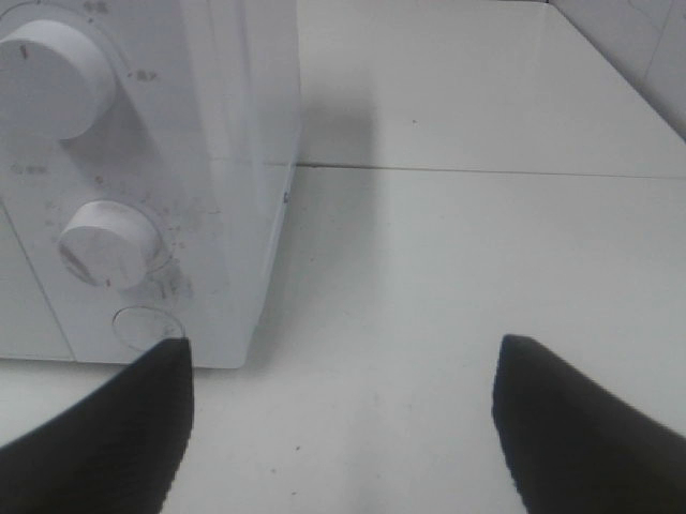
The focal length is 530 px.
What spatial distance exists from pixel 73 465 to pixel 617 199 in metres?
0.493

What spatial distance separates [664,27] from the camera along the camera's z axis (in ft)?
1.967

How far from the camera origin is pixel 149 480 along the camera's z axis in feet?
0.314

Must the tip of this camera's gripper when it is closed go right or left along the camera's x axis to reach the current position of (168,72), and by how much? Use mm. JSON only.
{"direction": "left", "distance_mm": 62}

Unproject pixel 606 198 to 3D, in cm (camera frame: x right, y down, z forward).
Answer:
(23.1, -3.3, 47.4)

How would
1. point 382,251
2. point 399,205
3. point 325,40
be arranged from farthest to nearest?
point 325,40
point 399,205
point 382,251

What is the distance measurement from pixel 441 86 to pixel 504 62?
132mm

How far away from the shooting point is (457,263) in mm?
396

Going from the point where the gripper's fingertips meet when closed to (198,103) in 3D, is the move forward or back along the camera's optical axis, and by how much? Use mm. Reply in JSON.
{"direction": "forward", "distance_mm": 77}

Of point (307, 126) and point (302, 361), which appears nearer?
point (302, 361)

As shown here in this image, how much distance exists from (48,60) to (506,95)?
56.4cm

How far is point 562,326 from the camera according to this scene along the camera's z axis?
35.0cm

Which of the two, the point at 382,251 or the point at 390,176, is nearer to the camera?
the point at 382,251

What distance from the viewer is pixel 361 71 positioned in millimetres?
693

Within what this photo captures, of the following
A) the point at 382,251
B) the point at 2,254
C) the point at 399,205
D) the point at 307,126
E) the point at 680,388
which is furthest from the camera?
the point at 307,126

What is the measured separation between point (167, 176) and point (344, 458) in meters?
0.164

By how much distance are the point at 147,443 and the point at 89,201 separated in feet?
0.520

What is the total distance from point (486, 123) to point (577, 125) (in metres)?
0.098

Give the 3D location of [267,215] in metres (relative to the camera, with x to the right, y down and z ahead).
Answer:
(-0.048, -0.013, 0.340)

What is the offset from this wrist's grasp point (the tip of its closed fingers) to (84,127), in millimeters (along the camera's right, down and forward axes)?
(-90, -69, 66)

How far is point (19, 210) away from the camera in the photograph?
0.758 ft

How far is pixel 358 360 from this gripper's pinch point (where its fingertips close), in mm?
207

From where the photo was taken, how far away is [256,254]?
1.011 ft

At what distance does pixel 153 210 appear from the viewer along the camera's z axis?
227mm

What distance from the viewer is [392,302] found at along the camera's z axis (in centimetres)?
36.2

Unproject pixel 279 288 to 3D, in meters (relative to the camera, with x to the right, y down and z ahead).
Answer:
(-0.044, 0.036, 0.369)

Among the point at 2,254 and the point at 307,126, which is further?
the point at 307,126
